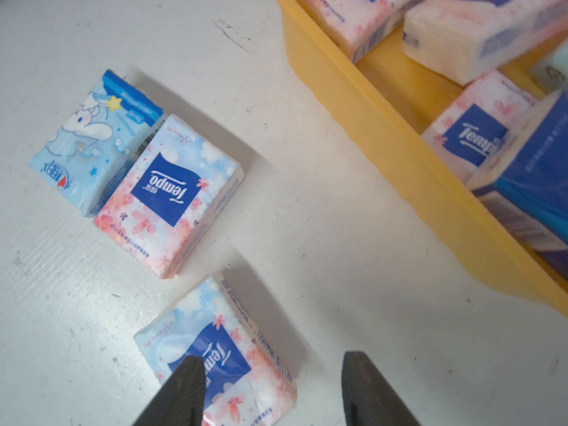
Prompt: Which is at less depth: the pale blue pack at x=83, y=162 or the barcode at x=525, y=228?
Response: The barcode, by the look of it.

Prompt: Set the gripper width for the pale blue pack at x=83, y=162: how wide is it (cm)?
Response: 5.0 centimeters or so.

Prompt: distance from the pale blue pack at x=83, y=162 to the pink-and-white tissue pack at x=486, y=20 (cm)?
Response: It's about 22.7 centimeters.

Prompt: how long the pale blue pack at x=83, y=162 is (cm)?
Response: 7.4 centimeters end to end.

